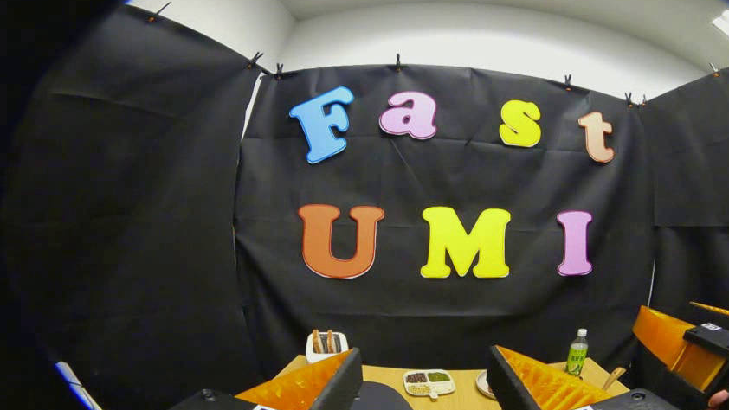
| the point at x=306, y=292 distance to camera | 40 inches |
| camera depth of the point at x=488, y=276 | 36 inches |
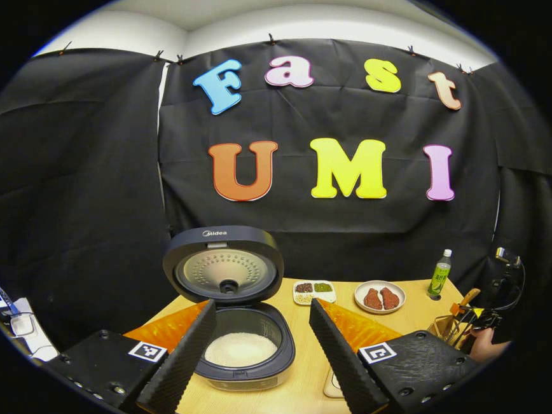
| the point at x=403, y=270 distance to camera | 32 inches |
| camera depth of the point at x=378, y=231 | 32 inches |
